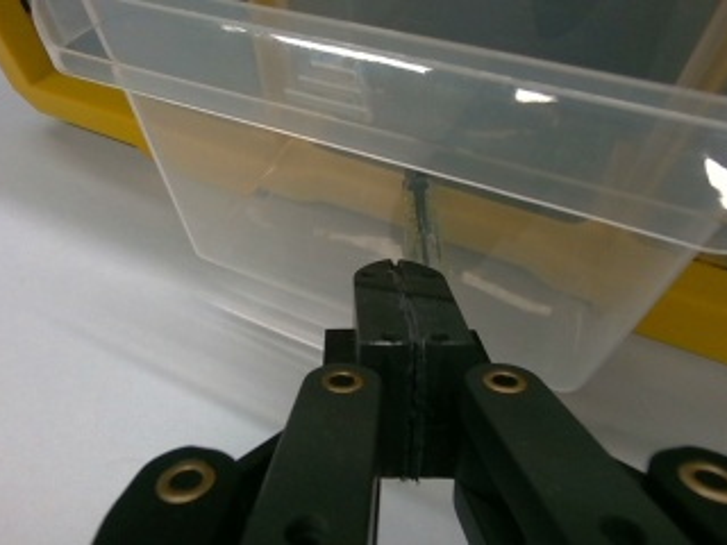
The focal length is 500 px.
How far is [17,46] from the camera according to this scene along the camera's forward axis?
199 mm

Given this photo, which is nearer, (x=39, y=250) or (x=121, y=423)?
(x=121, y=423)

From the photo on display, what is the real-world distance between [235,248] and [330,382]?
0.12 meters

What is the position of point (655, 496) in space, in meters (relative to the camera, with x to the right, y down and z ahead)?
(0.033, 0.025, 0.055)

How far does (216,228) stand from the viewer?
183mm

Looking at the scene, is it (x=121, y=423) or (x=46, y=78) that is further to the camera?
(x=46, y=78)

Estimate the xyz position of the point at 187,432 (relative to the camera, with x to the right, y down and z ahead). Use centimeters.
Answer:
(-5.0, 4.6, 13.9)

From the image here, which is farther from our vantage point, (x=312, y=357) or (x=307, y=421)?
(x=312, y=357)

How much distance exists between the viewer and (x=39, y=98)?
21.1cm

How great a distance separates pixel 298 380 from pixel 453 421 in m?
0.08

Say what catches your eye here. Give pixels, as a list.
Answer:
- pulled-out drawer (419, 194)

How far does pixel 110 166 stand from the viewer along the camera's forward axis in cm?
21.3

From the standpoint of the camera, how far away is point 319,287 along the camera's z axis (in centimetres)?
16.9

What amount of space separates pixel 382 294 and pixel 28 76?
0.674 feet

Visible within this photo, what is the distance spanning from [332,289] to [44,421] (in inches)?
3.75

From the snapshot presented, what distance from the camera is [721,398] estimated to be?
142 millimetres

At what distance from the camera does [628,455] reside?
13.0 cm

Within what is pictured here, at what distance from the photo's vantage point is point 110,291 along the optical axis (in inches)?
6.73
